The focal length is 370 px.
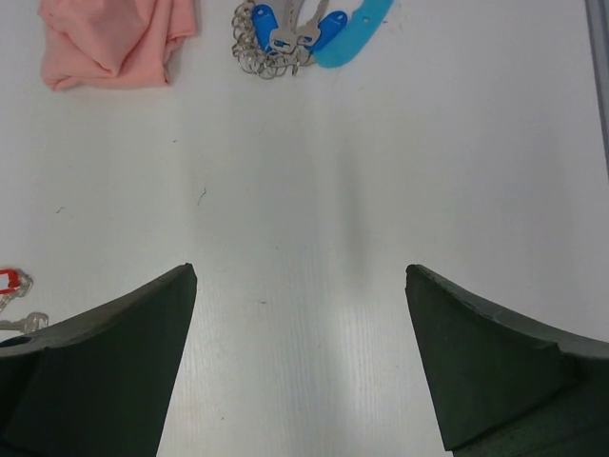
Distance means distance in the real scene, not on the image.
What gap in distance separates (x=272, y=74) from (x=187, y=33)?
8.7 centimetres

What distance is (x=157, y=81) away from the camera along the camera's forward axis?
33.3 centimetres

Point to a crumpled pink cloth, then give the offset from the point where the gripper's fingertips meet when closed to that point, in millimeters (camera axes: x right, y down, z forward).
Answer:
(114,38), offset (-158, -178, 160)

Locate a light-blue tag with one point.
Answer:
[356, 38]

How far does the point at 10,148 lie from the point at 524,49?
1.603 feet

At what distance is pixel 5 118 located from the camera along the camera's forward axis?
35.1 centimetres

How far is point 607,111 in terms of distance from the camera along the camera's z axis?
0.337 meters

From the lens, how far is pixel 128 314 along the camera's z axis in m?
0.094

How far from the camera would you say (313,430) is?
1.061ft

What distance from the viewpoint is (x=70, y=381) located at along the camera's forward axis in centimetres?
7.1

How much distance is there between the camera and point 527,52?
1.104 ft

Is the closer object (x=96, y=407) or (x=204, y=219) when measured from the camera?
(x=96, y=407)

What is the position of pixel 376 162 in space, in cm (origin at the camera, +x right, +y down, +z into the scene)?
(6.5, -6.1, 33.5)

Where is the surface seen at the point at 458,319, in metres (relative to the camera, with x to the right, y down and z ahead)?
(0.042, 0.025, 0.101)

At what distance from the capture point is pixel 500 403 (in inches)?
3.11

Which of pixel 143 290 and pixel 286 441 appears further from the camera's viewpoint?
pixel 286 441

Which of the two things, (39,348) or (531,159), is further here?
(531,159)

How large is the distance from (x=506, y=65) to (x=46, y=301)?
476 mm

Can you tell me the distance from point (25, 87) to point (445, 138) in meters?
0.399
